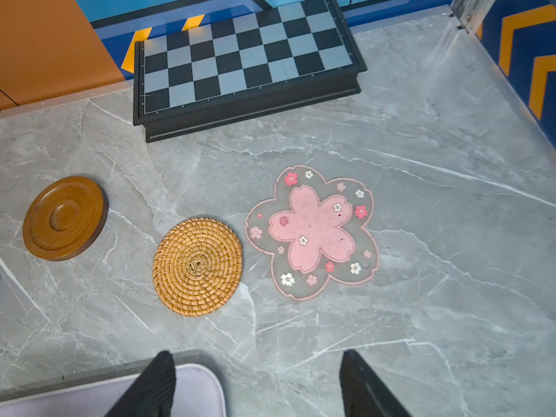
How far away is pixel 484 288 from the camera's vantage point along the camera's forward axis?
29.5 centimetres

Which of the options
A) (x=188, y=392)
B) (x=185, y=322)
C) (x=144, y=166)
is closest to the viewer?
(x=188, y=392)

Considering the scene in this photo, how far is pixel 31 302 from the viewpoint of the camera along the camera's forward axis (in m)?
0.306

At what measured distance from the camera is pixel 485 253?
308 mm

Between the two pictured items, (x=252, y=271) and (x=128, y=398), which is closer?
(x=128, y=398)

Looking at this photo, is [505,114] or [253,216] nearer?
[253,216]

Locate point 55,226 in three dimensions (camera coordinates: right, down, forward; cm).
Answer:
(-29.1, 2.3, 33.5)

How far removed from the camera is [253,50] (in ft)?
1.277

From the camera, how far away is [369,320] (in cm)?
28.7

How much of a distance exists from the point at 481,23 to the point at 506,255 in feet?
1.270

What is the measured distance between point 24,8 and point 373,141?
0.499m

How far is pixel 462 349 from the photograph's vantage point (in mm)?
275

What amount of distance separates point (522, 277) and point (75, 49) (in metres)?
0.646

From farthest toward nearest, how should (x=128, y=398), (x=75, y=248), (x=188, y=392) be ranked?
(x=75, y=248) > (x=188, y=392) > (x=128, y=398)

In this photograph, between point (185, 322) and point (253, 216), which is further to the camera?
point (253, 216)

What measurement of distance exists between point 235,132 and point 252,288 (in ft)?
0.671

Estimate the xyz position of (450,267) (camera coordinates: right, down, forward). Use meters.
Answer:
(0.181, 0.058, 0.304)

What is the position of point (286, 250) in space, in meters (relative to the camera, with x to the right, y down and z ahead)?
(0.009, 0.045, 0.316)

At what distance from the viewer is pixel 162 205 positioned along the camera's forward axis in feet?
1.137

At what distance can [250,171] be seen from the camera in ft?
1.179

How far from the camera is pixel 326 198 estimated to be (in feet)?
1.109

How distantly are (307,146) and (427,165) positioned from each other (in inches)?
5.82

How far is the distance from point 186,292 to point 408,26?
0.490 metres
